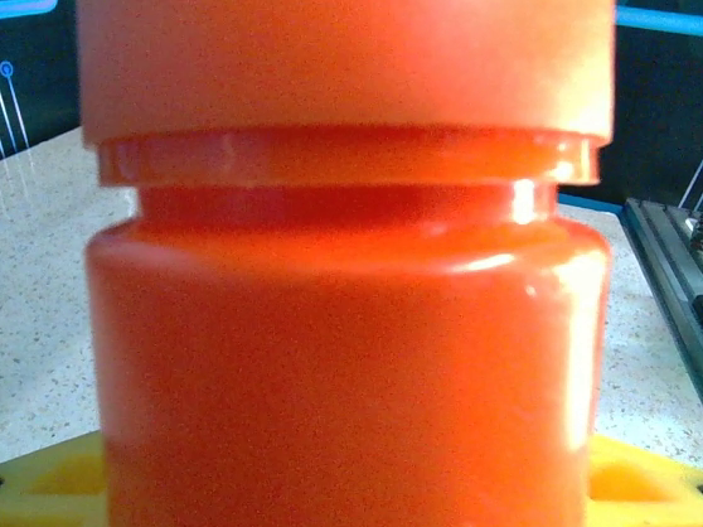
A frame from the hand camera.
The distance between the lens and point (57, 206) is 19 inches.
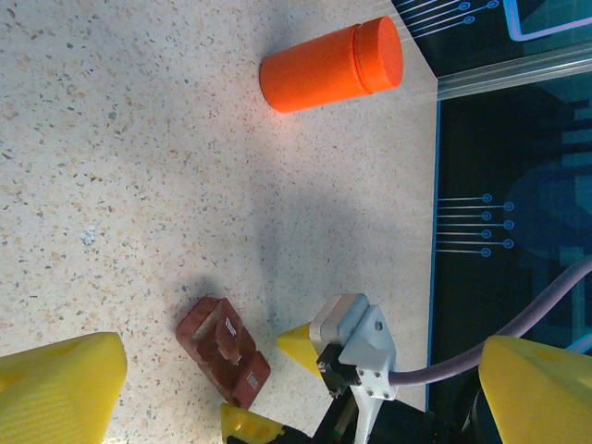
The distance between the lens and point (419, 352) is 26 inches.
